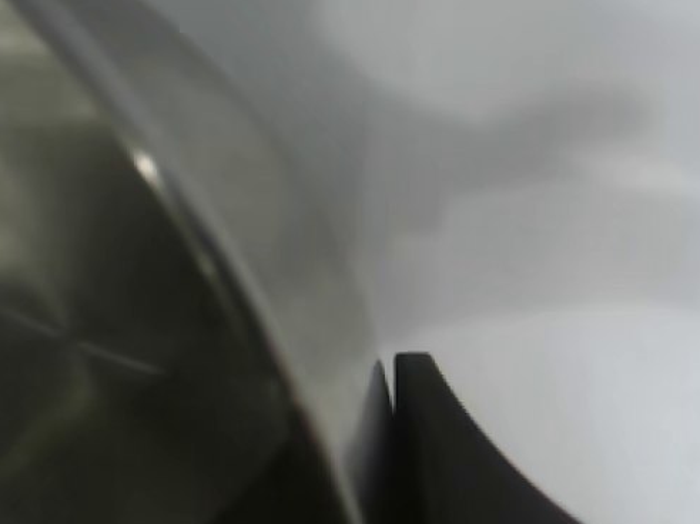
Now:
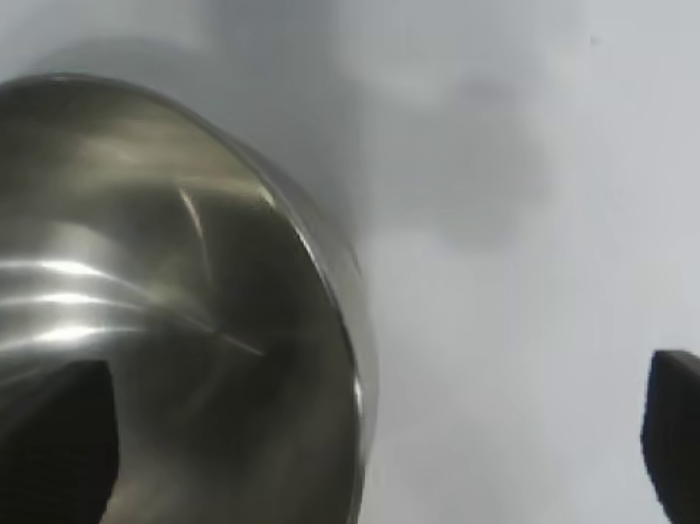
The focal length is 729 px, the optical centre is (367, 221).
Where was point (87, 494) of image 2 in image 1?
on the gripper
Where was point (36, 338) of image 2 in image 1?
out of view
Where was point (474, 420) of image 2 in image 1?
out of view
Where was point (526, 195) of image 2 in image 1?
out of view
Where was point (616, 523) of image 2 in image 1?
out of view
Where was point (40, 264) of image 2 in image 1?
out of view
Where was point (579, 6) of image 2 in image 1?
out of view
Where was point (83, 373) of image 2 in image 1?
on the gripper
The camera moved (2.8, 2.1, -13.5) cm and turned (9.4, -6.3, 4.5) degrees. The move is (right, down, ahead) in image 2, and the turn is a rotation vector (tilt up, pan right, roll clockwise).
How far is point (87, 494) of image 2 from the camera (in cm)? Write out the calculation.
Match in image 1: it moves with the camera, so can't triangulate
Depth by eye ≈ 11.0 cm
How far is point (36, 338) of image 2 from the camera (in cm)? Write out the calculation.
Match in image 1: out of view, so can't triangulate
Depth by eye ≈ 20.6 cm
